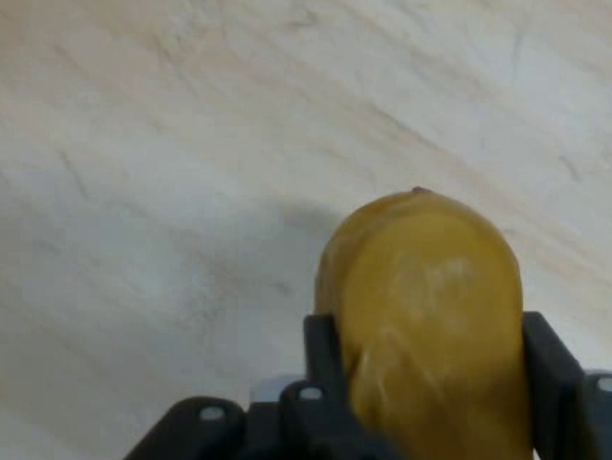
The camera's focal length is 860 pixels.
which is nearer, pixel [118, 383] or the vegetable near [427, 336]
vegetable near [427, 336]

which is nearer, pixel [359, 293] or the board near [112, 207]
pixel [359, 293]

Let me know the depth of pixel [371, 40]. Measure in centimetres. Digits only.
29.5

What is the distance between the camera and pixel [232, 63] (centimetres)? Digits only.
29.2

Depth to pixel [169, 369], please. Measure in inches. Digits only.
10.6

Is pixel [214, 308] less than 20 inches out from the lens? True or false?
True

